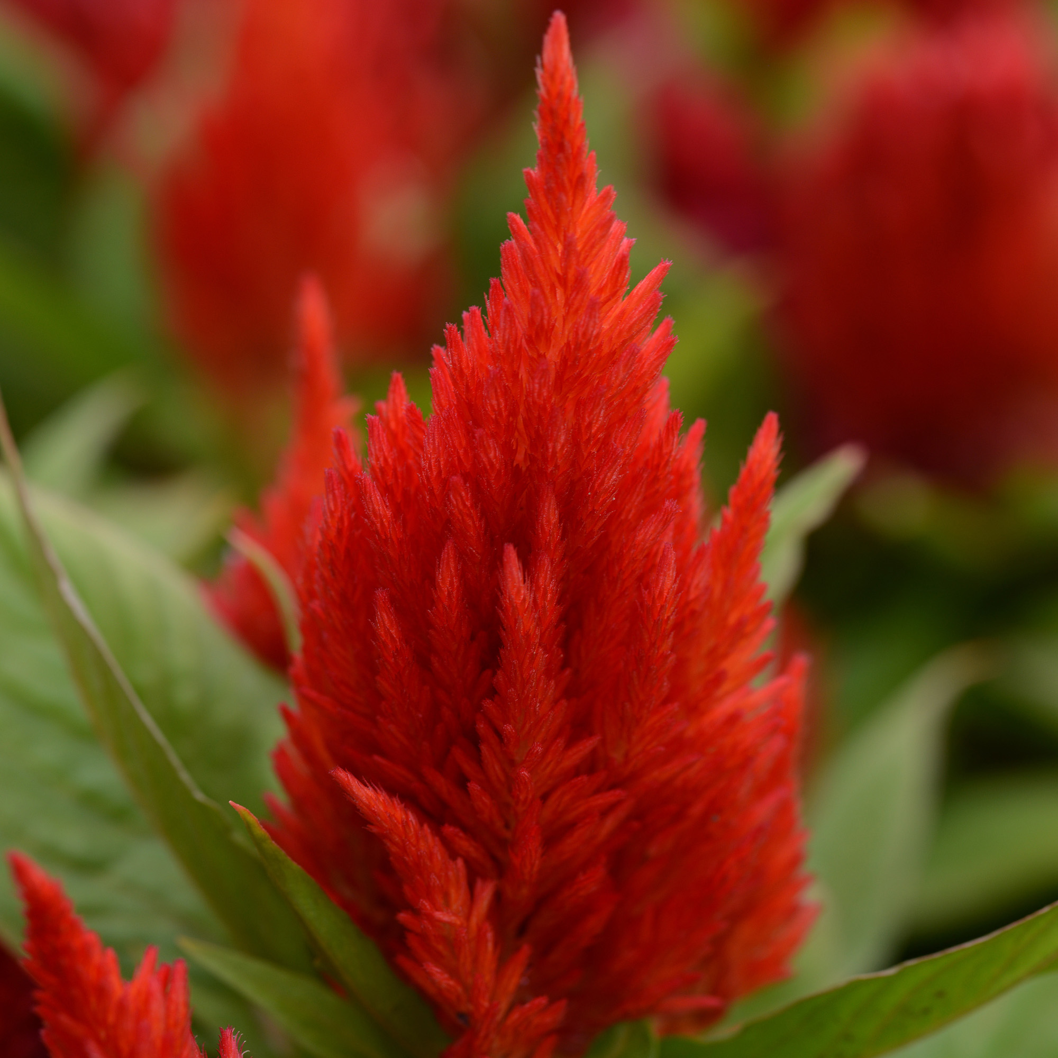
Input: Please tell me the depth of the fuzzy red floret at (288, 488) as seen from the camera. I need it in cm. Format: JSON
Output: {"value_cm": 22.9}
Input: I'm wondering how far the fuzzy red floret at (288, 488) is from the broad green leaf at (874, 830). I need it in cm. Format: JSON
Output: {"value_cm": 10.9}
